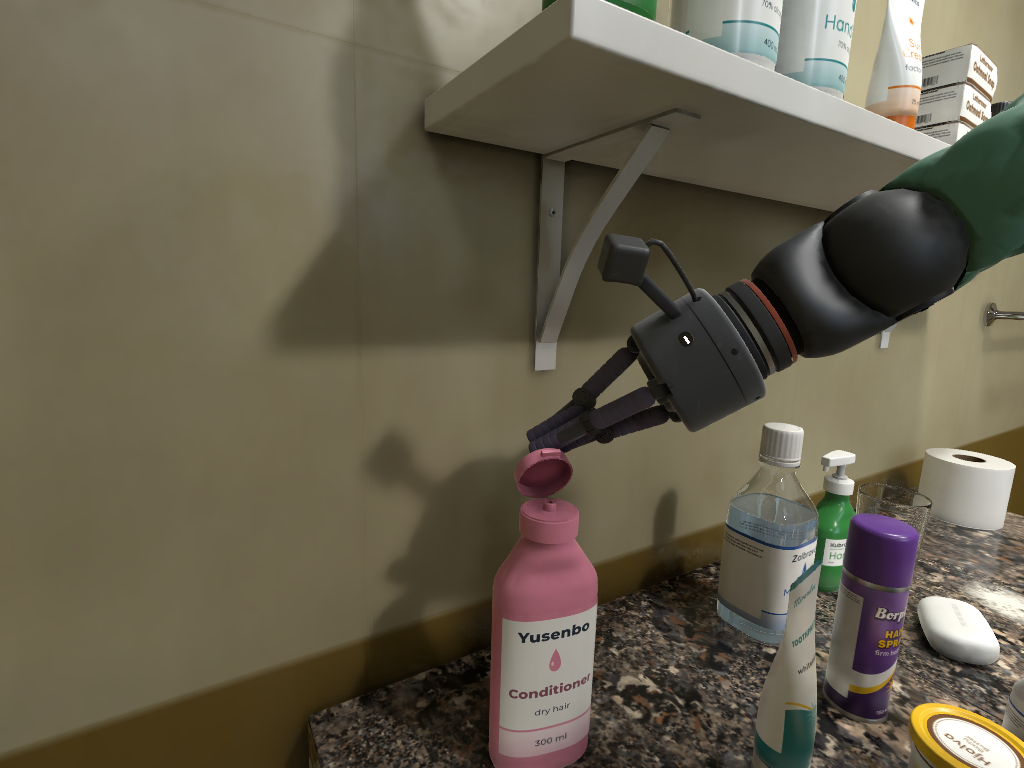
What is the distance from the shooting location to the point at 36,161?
0.935ft

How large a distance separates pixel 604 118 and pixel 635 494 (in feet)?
1.285

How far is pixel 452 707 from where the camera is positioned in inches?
16.98

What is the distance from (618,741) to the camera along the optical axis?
1.324 ft

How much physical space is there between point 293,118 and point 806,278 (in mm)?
340

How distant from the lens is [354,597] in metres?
0.427

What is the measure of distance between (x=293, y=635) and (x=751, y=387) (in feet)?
1.251

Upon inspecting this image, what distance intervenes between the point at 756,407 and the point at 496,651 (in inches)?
19.12

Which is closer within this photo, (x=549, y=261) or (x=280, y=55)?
(x=280, y=55)

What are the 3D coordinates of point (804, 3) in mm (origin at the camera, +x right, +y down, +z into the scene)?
(212, -276, 376)

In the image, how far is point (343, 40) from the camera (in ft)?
1.162

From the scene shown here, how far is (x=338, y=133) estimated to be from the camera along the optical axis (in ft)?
1.188

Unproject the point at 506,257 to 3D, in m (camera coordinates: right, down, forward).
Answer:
(-0.005, -0.109, 0.448)

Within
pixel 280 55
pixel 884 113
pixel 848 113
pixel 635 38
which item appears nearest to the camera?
pixel 635 38

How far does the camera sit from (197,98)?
317 millimetres

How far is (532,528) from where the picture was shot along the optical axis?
1.128ft

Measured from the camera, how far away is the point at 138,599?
13.61 inches

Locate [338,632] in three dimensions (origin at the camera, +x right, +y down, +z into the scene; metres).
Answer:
(-0.142, 0.203, 0.425)

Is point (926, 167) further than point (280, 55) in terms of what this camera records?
No

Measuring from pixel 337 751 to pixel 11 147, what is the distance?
438 mm

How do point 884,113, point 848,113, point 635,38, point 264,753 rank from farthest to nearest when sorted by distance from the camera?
point 884,113 > point 264,753 > point 848,113 > point 635,38

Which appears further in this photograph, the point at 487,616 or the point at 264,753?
the point at 487,616

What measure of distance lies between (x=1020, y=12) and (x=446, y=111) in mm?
1158
